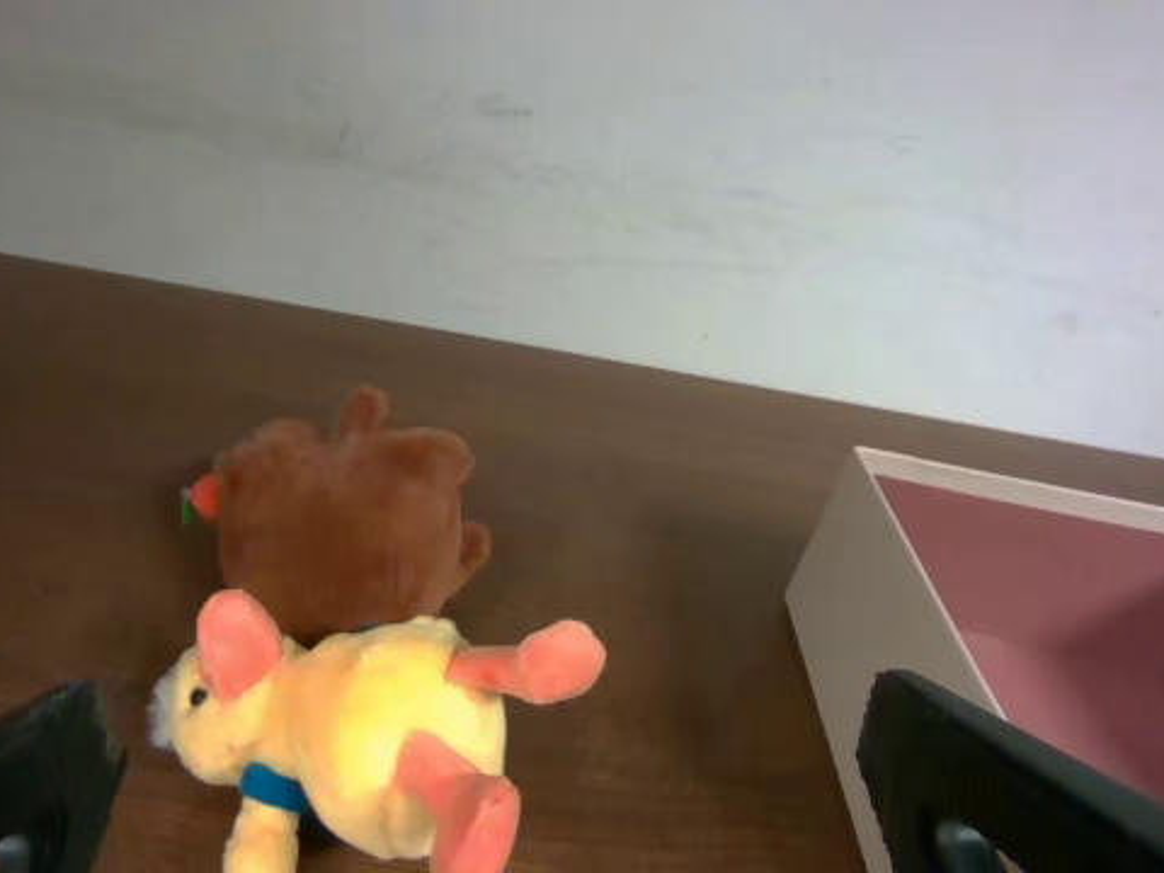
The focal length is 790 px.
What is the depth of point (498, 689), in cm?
22.6
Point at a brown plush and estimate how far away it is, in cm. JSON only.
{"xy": [352, 549], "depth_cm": 28.9}
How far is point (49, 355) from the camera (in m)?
0.493
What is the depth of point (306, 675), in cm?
24.0
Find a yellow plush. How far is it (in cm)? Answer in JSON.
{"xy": [352, 728], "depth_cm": 21.9}
